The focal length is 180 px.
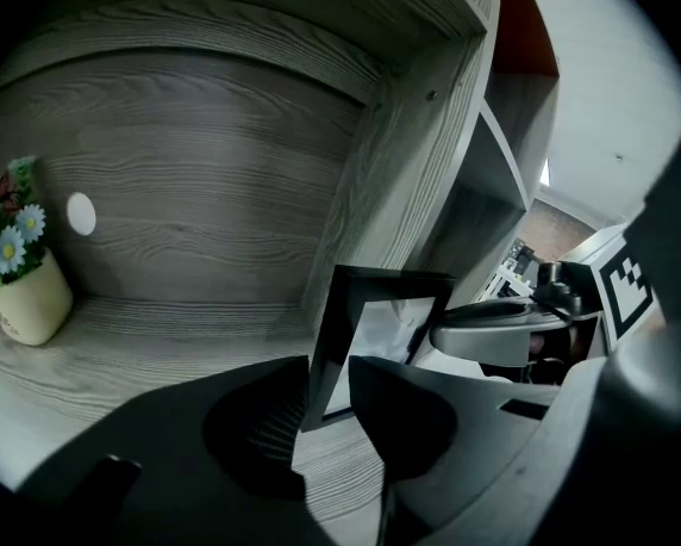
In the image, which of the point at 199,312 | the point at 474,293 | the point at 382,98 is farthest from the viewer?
the point at 474,293

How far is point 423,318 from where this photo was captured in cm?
13.2

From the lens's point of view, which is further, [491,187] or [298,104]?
[491,187]

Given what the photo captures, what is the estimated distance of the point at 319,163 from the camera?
17.9cm

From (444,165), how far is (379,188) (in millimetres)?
61

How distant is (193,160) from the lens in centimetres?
12.2

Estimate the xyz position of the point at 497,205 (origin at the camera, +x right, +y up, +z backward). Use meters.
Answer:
(0.276, 0.114, -0.246)

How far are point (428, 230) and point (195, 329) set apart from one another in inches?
10.12

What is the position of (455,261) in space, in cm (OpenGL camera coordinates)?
(22.7, 2.0, -32.1)

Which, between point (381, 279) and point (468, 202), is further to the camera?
point (468, 202)

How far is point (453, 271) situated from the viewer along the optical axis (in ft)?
1.065

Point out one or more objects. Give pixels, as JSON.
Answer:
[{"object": "pot", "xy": [10, 285]}]

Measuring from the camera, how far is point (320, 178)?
0.620ft

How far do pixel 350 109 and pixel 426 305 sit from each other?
0.213 meters

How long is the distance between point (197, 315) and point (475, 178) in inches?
16.91

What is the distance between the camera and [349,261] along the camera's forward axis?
0.593 ft

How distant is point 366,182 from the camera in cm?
15.9

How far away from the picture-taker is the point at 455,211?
12.43 inches
